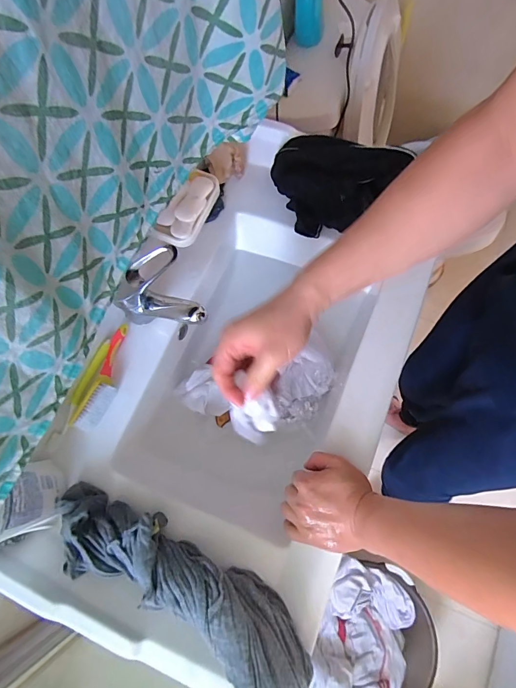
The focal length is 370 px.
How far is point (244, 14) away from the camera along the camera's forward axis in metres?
0.289

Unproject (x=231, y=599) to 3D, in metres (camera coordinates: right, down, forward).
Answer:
(-0.031, 0.295, 0.433)

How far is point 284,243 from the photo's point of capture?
2.209ft

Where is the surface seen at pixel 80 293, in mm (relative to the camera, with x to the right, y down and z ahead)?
(-141, -40, 296)

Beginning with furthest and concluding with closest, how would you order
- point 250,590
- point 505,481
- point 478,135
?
point 505,481, point 250,590, point 478,135

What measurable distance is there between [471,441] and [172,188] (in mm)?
573

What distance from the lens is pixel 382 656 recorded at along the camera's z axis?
103.7 cm

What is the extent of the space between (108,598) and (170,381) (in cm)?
31.2

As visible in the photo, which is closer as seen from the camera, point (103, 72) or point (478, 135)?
point (103, 72)

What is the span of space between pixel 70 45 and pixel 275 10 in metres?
0.186

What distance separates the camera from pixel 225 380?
398mm

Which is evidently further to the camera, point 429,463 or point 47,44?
point 429,463

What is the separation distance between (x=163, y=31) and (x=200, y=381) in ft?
1.529

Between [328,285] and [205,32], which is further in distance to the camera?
[328,285]

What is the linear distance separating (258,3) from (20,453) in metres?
0.396

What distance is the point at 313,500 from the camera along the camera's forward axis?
1.537 ft

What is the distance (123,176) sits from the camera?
29.1 cm

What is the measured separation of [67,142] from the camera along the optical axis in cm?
23.2

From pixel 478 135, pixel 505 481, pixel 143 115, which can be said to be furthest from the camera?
pixel 505 481

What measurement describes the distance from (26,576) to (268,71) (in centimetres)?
62.8

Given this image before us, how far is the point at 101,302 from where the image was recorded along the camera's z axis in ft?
1.081

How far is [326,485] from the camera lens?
472mm

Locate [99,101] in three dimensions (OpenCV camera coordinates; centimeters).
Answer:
(-10.2, -15.6, 23.8)
